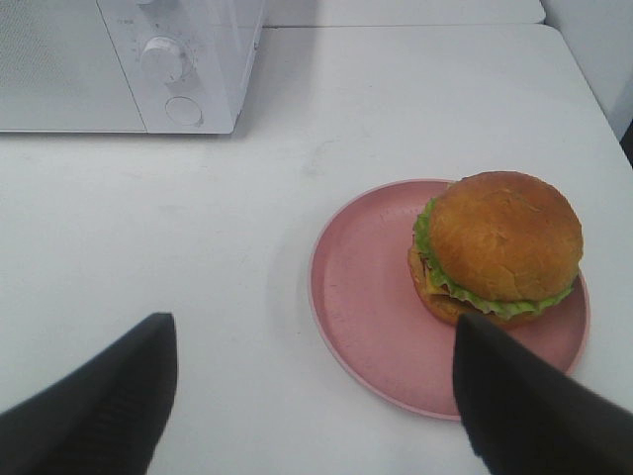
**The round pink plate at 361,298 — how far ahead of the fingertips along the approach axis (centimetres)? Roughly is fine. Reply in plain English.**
The round pink plate at 361,298 lies ahead of the gripper tips, along the gripper axis, by 25cm.

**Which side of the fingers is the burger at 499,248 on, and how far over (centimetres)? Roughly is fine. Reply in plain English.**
Taken left-right from the claw, the burger at 499,248 is located 12cm right.

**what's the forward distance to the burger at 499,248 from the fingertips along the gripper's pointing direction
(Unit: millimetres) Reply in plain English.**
Projected onto the approach axis, the distance from the fingertips to the burger at 499,248 comes to 191mm.

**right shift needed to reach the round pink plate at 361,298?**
Yep

